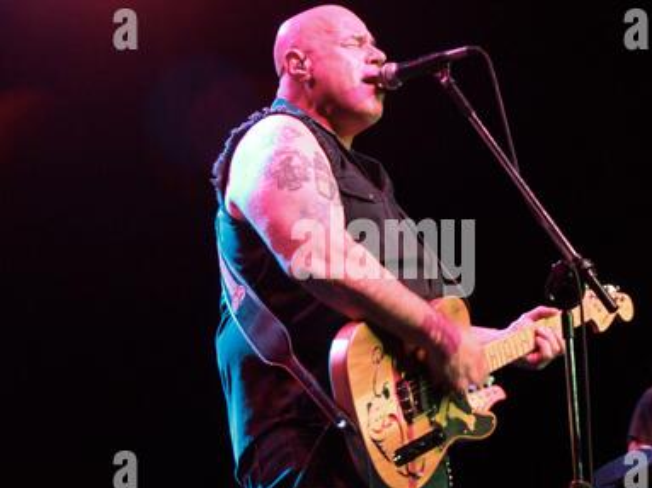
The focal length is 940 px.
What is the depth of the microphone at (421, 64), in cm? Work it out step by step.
Edge pixels: (379, 74), (478, 52)
True size across the view ≈ 31.6 cm
Size in pixels = √((478 − 379)² + (74 − 52)²) = 101 px
Depth = focal length × true size ÷ size in pixels = 940 × 31.6 ÷ 101 = 294.1 cm
